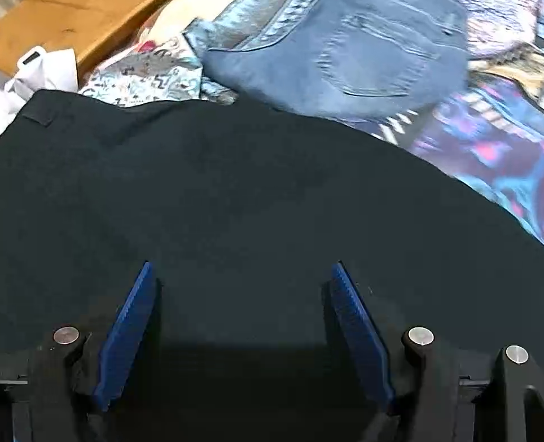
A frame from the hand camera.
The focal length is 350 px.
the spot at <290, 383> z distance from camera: 11.9 cm
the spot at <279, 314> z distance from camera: 13.5 cm
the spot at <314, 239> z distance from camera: 15.5 cm
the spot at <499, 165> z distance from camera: 19.3 cm
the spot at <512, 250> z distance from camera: 14.9 cm
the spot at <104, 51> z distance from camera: 39.2 cm
